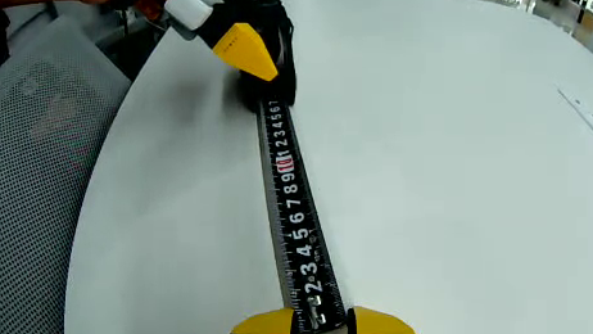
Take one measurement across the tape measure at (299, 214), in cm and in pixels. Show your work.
Actual size ≈ 2.5 cm
Opposite edges: (270, 223), (315, 210)
Size in pixels = √((315 − 270)² + (223 − 210)²) = 47 px
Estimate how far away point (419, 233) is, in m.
0.16
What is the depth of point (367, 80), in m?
0.25
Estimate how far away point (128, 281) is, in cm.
13.3
